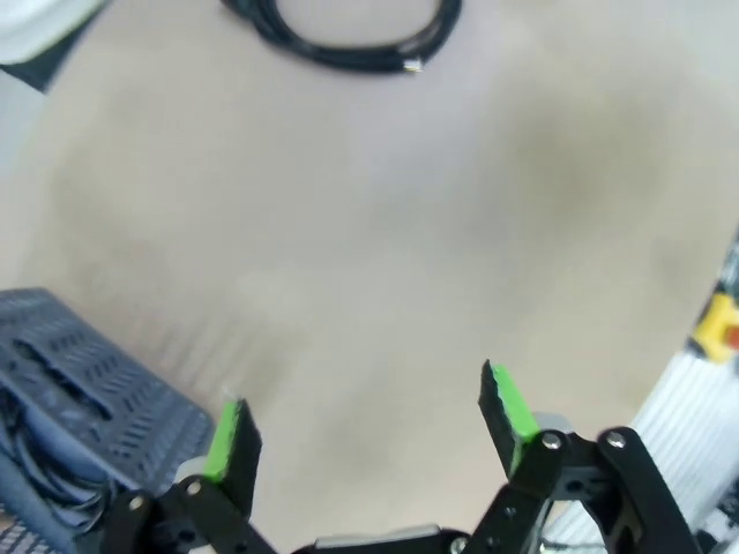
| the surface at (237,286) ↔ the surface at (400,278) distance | 11.4 centimetres |
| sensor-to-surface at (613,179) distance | 29.7 centimetres |
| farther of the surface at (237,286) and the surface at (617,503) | the surface at (237,286) |
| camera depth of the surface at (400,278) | 29.2 centimetres |
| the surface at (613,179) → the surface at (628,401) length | 19.9 centimetres |
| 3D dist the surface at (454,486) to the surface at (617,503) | 26.5 centimetres |
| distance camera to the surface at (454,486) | 31.8 centimetres |
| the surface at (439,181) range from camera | 28.6 centimetres |
